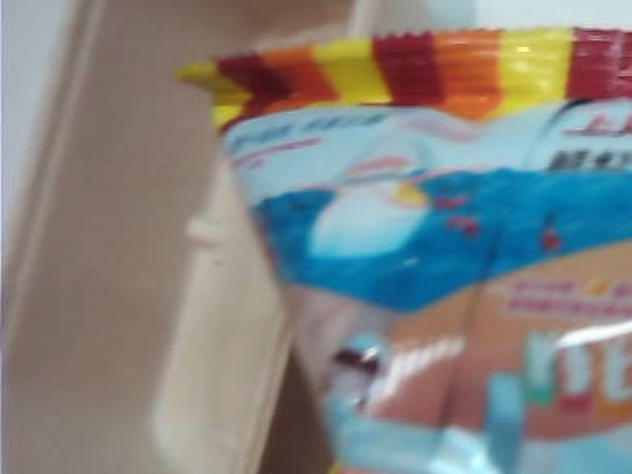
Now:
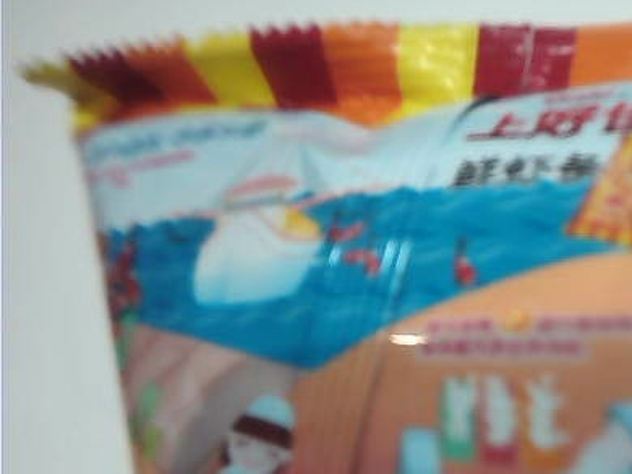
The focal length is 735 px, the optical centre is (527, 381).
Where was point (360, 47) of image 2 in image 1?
moved
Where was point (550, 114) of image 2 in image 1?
moved
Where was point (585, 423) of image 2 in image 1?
moved
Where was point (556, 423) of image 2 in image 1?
moved
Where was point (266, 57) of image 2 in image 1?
moved
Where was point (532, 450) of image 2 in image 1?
moved
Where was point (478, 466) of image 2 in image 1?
moved
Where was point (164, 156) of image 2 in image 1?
moved
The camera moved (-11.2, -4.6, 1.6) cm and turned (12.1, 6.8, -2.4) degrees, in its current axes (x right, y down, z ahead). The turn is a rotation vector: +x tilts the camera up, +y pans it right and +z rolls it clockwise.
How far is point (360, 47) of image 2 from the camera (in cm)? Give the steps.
In image 1: it moved, so can't triangulate
Estimated depth ≈ 10.0 cm
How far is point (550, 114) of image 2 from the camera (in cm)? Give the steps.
In image 1: it moved, so can't triangulate
Estimated depth ≈ 8.1 cm
